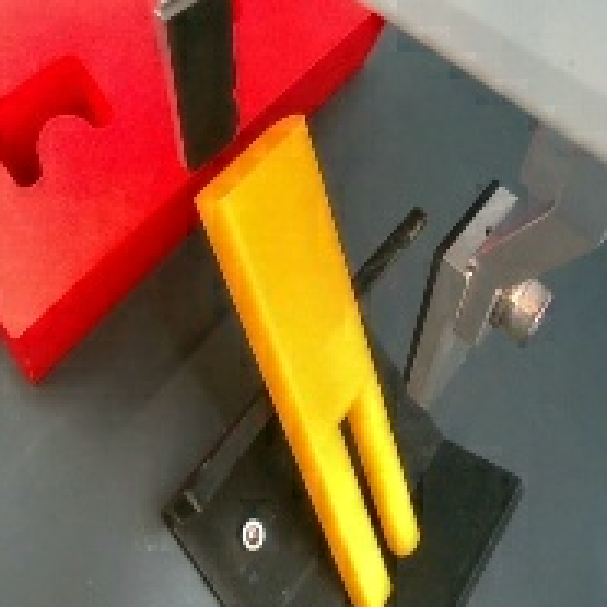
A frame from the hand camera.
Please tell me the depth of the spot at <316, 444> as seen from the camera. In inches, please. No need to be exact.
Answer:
I'd estimate 7in.
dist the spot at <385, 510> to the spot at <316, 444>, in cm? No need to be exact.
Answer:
They're about 6cm apart.
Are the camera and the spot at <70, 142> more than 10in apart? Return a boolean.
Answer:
False
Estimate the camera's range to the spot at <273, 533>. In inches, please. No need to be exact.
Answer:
Approximately 8in.
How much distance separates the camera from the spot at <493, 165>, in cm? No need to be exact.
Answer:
Maybe 33cm.
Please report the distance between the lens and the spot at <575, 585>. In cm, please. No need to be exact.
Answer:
About 27cm from the camera.
